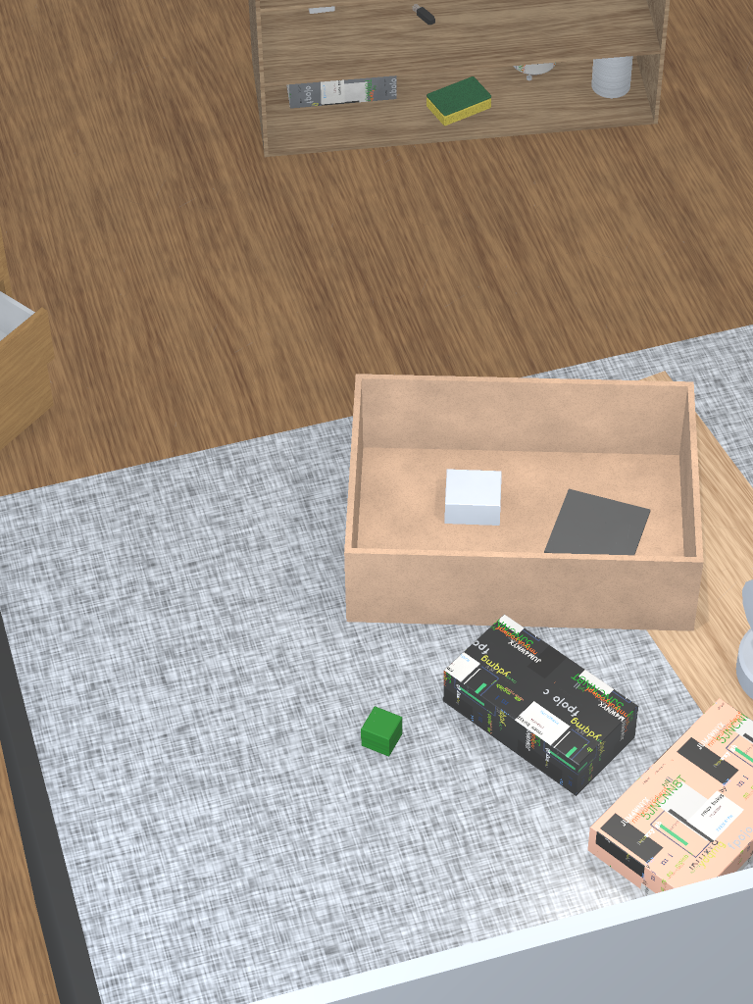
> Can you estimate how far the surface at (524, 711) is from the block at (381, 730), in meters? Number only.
0.15
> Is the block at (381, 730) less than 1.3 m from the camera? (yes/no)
no
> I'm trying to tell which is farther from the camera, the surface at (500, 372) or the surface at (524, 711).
surface at (500, 372)
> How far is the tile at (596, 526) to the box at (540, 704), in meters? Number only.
0.30
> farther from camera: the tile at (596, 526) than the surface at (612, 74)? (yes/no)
no
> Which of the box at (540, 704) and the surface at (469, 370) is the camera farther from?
surface at (469, 370)
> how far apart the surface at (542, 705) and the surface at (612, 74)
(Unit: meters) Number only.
2.21
